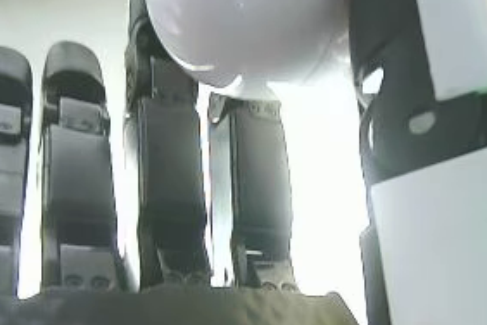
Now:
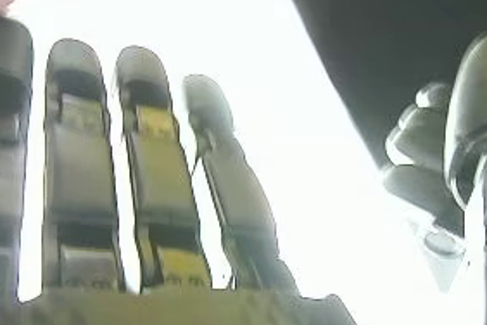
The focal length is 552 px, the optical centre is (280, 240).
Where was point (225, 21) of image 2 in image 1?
[309, 140]
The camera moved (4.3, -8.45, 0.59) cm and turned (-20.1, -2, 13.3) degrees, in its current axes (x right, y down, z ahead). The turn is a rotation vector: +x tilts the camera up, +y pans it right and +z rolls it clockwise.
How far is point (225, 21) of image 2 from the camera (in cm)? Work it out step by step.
Same point in image 1: (309, 140)
Lens distortion: small
Corrected for the turn = (309, 140) rotated by (20.1, 2, -13.3) degrees = (282, -89)
Parallax in y = -89 - 21 = -110 px
Pixels from centre = -89 - 240 = -329 px
Depth = (focal length * move down - pixels from centre * move ahead) / parallax = (552 * (-8.45) - (-329) * 0.59) / (-110) = (-4664.4 - (-194.11)) / (-110) = -4470.29 / (-110) = 40.6 cm
